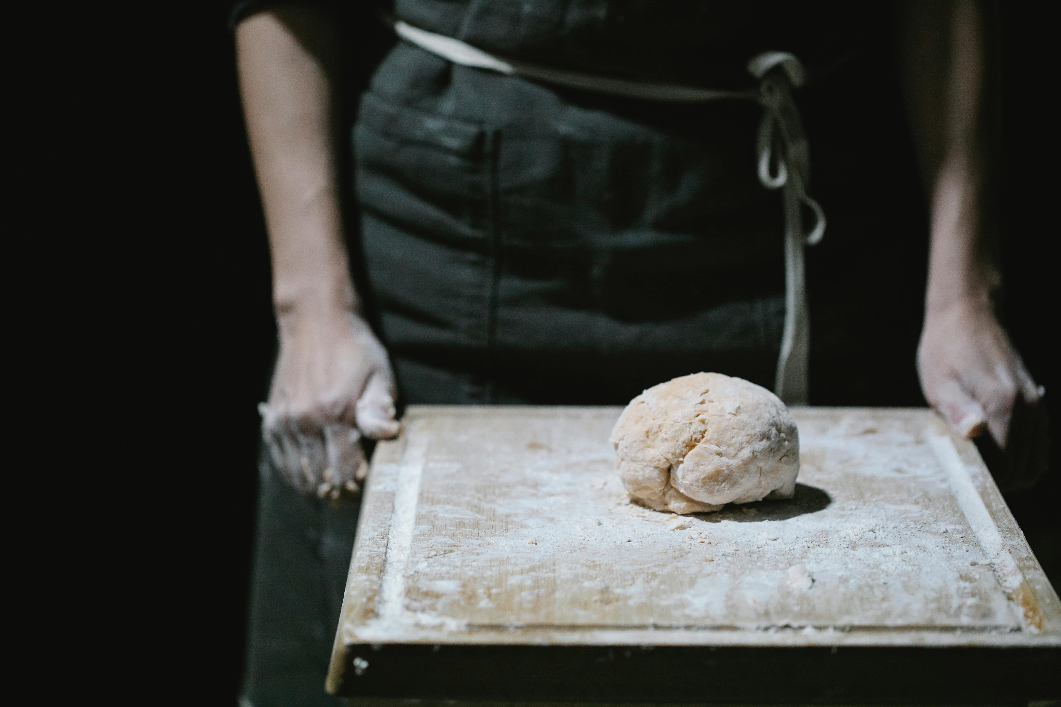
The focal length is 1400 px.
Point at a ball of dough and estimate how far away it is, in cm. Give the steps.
Location: (707, 445)
Endpoints: (615, 445), (798, 443)
Span in pixels = √((798 - 615)² + (445 - 443)²) = 183 px
Physical span ≈ 12.8 cm
Depth = focal length · physical span / span in pixels = 1400 · 12.8 / 183 = 97.9 cm
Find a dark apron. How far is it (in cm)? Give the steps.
Location: (561, 238)
Endpoints: (357, 188), (781, 293)
Span in pixels = √((781 - 357)² + (293 - 188)²) = 437 px
Physical span ≈ 38.1 cm
Depth = focal length · physical span / span in pixels = 1400 · 38.1 / 437 = 122.1 cm
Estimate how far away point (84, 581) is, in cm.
142.4
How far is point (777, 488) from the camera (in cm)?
98.6
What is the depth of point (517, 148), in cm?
118.7
